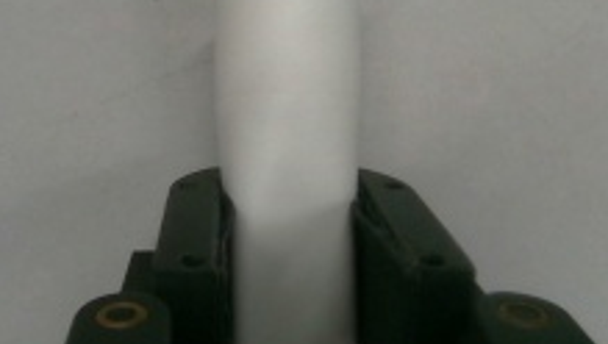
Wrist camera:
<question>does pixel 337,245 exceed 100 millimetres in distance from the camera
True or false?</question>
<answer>False.</answer>
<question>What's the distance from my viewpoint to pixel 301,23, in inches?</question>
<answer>Approximately 3.2 inches.</answer>
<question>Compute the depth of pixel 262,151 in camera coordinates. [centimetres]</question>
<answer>Approximately 7.9 centimetres.</answer>
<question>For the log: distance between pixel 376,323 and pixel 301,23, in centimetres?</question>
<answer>Approximately 4.0 centimetres.</answer>
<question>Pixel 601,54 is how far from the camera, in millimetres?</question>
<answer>Approximately 130 millimetres.</answer>
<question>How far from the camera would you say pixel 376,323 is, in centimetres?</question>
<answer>Approximately 7.9 centimetres.</answer>
